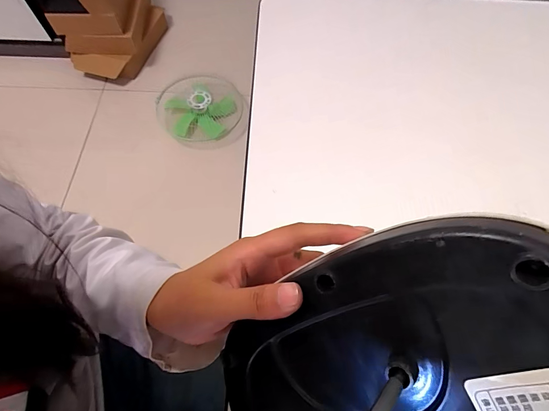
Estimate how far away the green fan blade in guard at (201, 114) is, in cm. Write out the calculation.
Edges: (156, 110), (246, 110)
Actual size: about 36.1 cm
Size in pixels = 246 - 156 = 90 px
Focal length: about 330 px
Depth = focal length * actual size / size in pixels = 330 * 36.1 / 90 = 132.4 cm
